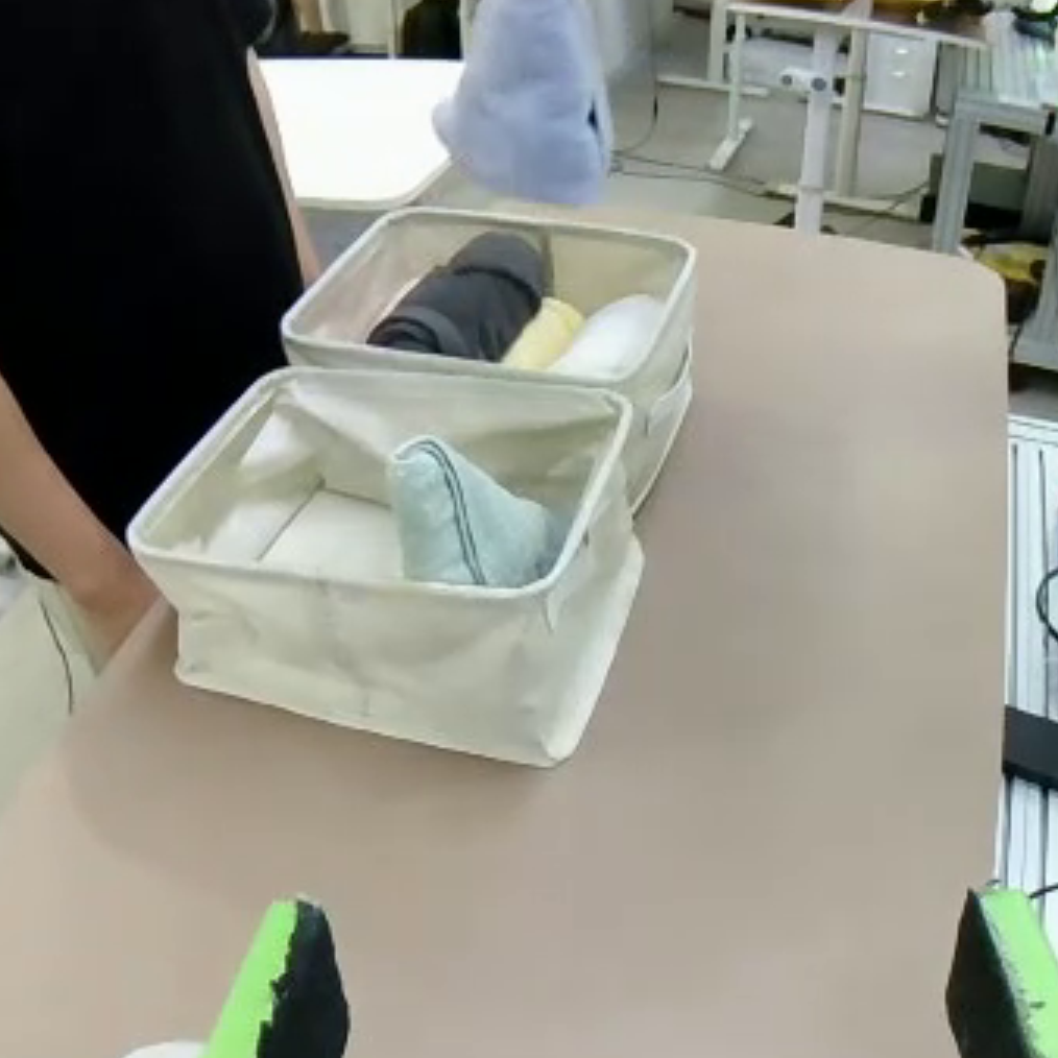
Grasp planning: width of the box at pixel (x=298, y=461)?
~12.9 inches

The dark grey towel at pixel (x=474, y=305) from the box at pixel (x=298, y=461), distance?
~6.9 inches

